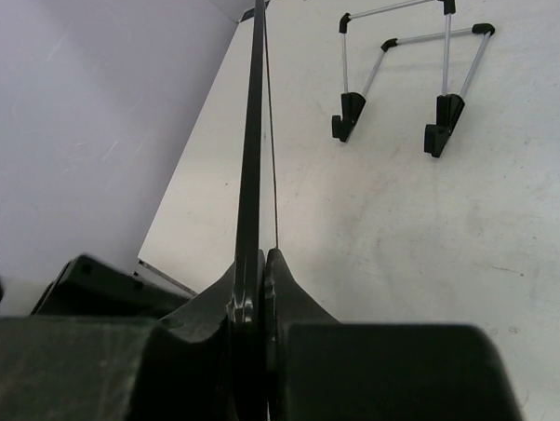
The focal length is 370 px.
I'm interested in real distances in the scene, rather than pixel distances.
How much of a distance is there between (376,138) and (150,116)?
623mm

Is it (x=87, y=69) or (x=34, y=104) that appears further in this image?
(x=87, y=69)

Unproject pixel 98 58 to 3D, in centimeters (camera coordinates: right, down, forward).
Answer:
(-40.8, -34.1, 81.0)

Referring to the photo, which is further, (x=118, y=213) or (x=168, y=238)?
(x=118, y=213)

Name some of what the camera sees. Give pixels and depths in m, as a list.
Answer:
- stand [441, 127]: 0.398 m
- worktop [397, 220]: 0.421 m
- board [251, 127]: 0.132 m

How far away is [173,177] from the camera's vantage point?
2.931 ft

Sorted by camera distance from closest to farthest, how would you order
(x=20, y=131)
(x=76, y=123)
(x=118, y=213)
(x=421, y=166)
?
1. (x=421, y=166)
2. (x=20, y=131)
3. (x=76, y=123)
4. (x=118, y=213)

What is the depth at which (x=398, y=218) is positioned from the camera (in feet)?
1.38

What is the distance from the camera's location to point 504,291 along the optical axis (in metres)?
0.32

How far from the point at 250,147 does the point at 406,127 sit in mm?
389

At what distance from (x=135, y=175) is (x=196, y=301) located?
87.6 cm

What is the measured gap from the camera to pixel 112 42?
825 mm

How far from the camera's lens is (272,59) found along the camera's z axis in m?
0.78

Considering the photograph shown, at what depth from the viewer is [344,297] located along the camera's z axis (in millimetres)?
430

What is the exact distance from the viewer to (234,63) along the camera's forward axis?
0.89 metres

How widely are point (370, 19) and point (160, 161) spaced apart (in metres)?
0.59

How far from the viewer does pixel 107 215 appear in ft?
2.82

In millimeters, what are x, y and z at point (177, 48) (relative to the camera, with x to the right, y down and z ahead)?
(-262, -411, 926)
